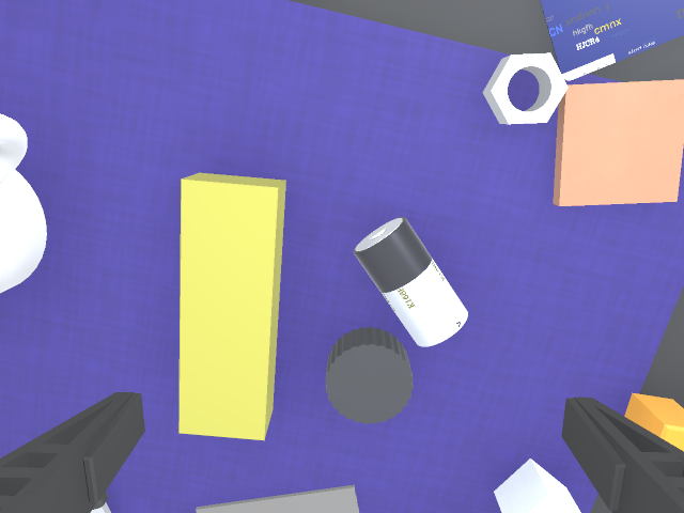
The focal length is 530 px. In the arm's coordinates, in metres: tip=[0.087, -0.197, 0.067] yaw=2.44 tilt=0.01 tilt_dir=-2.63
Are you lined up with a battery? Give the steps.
Battery: pixel (412, 282)
Spot straight below the gripper: (351, 271)
Error right in the picture ≈ 0.024 m
Error up in the picture ≈ 0.003 m
Picture right, in the arm's axes = (cos(yaw), sin(yaw)) = (cos(2.44), sin(2.44)) = (-0.764, 0.645)
Picture up, in the arm's axes = (-sin(yaw), cos(yaw)) = (-0.645, -0.764)
Move = error right * picture right + error up * picture up = 0.024 * (-0.764, 0.645) + 0.003 * (-0.645, -0.764) = (-0.020, 0.013) m
New position = tip + move = (0.087, -0.197) + (-0.020, 0.013) = (0.067, -0.184) m
Distance to move = sqrt((-0.020)^2 + 0.013^2) = 0.024 m
Lined up (within 0.02 m)? 0.024 >= 0.02, so no
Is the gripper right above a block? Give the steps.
Block: pixel (229, 302)
Spot straight below the gripper: (351, 271)
Error right in the picture ≈ -0.050 m
Error up in the picture ≈ -0.006 m
Picture right, in the arm's axes = (cos(yaw), sin(yaw)) = (cos(2.44), sin(2.44)) = (-0.764, 0.645)
Picture up, in the arm's axes = (-sin(yaw), cos(yaw)) = (-0.645, -0.764)
Move = error right * picture right + error up * picture up = -0.050 * (-0.764, 0.645) + (-0.006) * (-0.645, -0.764) = (0.042, -0.028) m
New position = tip + move = (0.087, -0.197) + (0.042, -0.028) = (0.129, -0.225) m
Distance to move = sqrt(0.042^2 + (-0.028)^2) = 0.050 m
Lined up (within 0.02 m)? 0.050 >= 0.02, so no
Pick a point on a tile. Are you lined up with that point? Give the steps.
Tile: pixel (619, 143)
Spot straight below the gripper: (351, 271)
Error right in the picture ≈ 0.108 m
Error up in the picture ≈ 0.056 m
Picture right, in the arm's axes = (cos(yaw), sin(yaw)) = (cos(2.44), sin(2.44)) = (-0.764, 0.645)
Picture up, in the arm's axes = (-sin(yaw), cos(yaw)) = (-0.645, -0.764)
Move = error right * picture right + error up * picture up = 0.108 * (-0.764, 0.645) + 0.056 * (-0.645, -0.764) = (-0.119, 0.027) m
New position = tip + move = (0.087, -0.197) + (-0.119, 0.027) = (-0.032, -0.170) m
Distance to move = sqrt((-0.119)^2 + 0.027^2) = 0.122 m
Lined up (within 0.02 m)? 0.122 >= 0.02, so no
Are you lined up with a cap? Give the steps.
Cap: pixel (369, 375)
Spot straight below the gripper: (351, 271)
Error right in the picture ≈ 0.007 m
Error up in the picture ≈ -0.041 m
Picture right, in the arm's axes = (cos(yaw), sin(yaw)) = (cos(2.44), sin(2.44)) = (-0.764, 0.645)
Picture up, in the arm's axes = (-sin(yaw), cos(yaw)) = (-0.645, -0.764)
Move = error right * picture right + error up * picture up = 0.007 * (-0.764, 0.645) + (-0.041) * (-0.645, -0.764) = (0.021, 0.036) m
New position = tip + move = (0.087, -0.197) + (0.021, 0.036) = (0.108, -0.161) m
Distance to move = sqrt(0.021^2 + 0.036^2) = 0.042 m
Lined up (within 0.02 m)? 0.042 >= 0.02, so no
